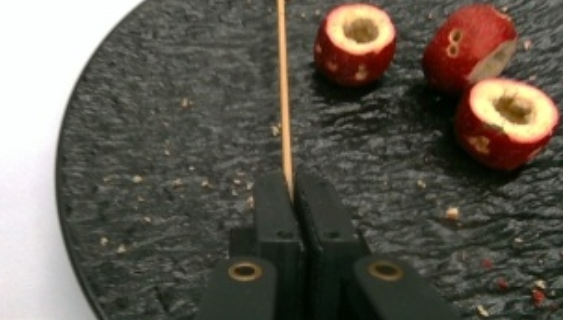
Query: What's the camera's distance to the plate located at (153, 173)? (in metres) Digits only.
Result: 0.124
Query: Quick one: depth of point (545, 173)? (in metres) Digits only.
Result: 0.142
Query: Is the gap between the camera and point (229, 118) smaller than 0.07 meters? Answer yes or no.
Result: no
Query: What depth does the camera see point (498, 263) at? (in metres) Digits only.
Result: 0.123
